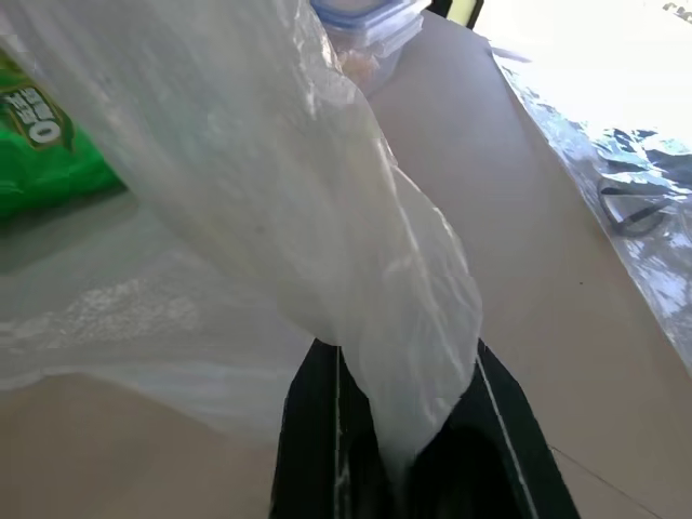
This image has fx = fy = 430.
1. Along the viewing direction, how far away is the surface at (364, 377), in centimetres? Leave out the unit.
6.4
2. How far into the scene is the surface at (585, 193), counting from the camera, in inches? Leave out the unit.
12.1
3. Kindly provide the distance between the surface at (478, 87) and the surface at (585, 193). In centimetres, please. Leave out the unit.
14.8
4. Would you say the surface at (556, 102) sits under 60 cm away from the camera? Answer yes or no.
yes
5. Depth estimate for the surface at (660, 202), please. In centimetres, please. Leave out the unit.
30.1
